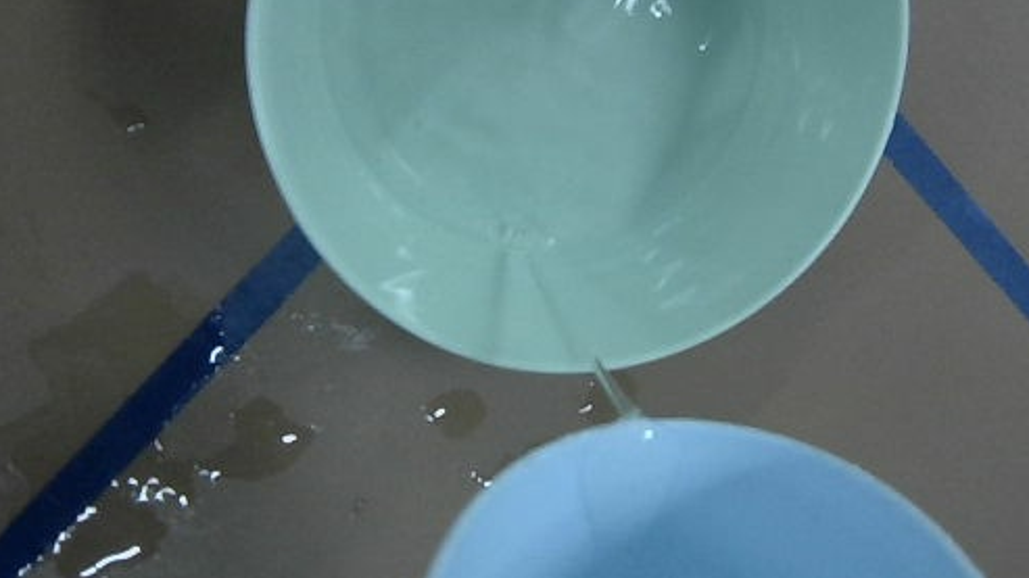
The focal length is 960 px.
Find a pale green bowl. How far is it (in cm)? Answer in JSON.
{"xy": [579, 7], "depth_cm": 20.6}
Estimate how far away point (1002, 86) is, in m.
0.245
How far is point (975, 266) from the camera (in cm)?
25.9
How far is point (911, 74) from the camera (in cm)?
23.7
